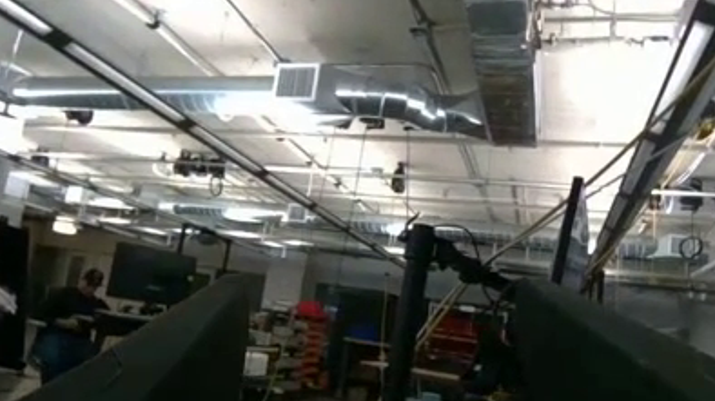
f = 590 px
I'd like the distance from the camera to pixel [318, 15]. approximately 126.7 in
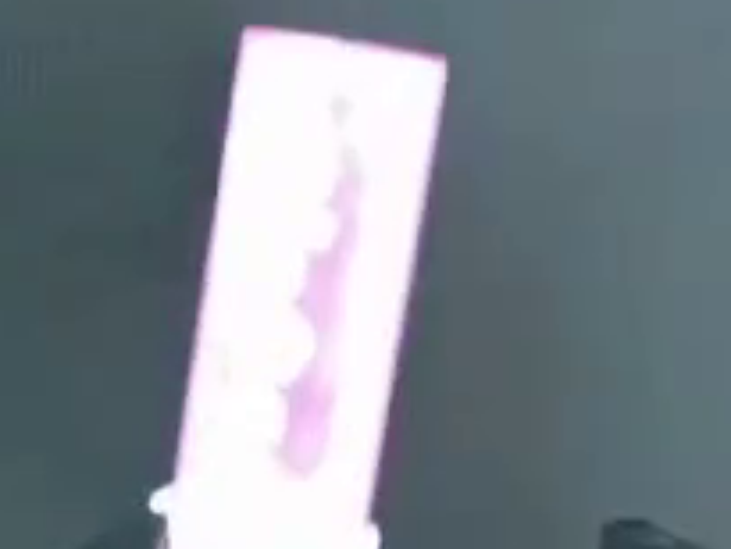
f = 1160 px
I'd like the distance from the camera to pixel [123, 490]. approximately 5.5 in
